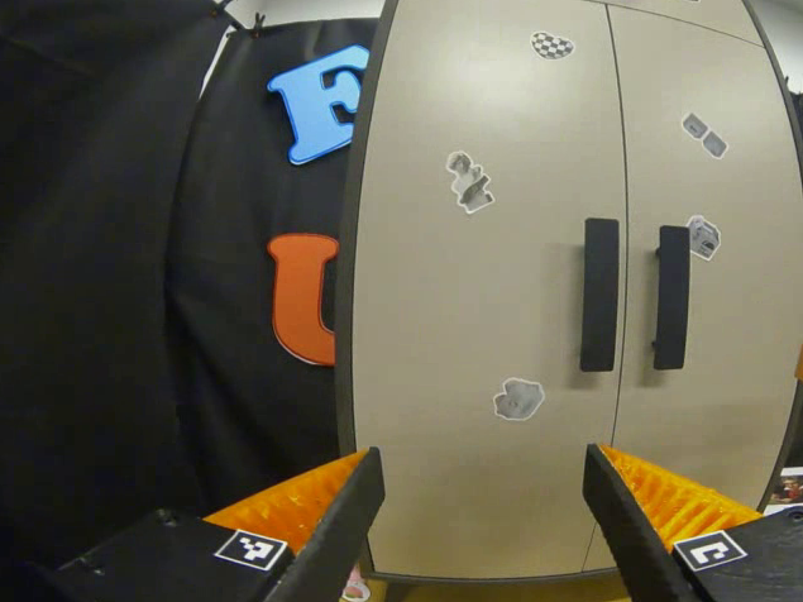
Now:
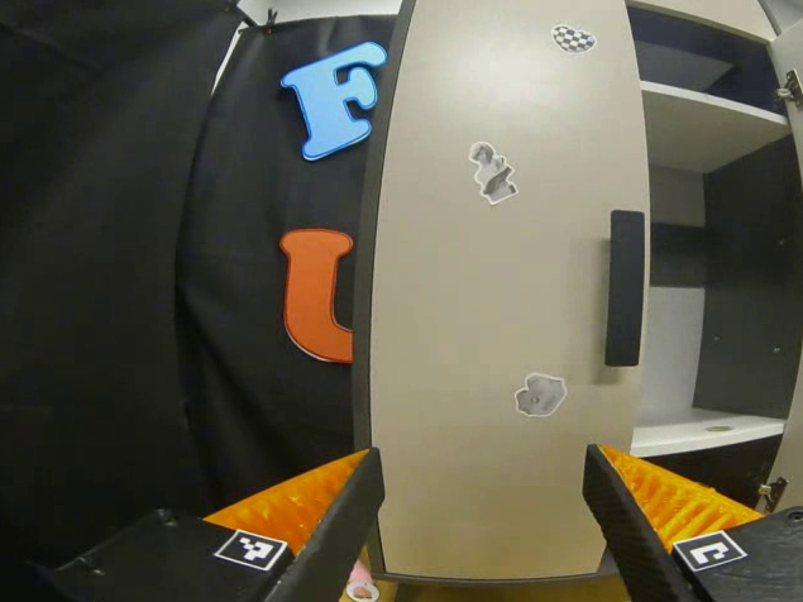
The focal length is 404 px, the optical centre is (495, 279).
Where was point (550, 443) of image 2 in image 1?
[530, 446]
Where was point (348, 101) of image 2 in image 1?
[334, 105]
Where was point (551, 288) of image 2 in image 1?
[528, 295]
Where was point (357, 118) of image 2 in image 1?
[342, 122]
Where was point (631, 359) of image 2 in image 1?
[606, 364]
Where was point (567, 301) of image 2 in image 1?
[543, 307]
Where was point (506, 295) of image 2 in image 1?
[483, 301]
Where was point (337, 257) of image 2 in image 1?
[323, 261]
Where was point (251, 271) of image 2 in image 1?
[238, 275]
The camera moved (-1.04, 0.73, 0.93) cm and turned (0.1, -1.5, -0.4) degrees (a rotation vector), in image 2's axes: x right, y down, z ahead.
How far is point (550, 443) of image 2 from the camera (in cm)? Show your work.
In image 1: (530, 446)
Lens distortion: too large to triangulate
Depth ≈ 34.1 cm
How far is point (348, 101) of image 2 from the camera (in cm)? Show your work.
In image 1: (334, 105)
Lens distortion: too large to triangulate
Depth ≈ 81.1 cm
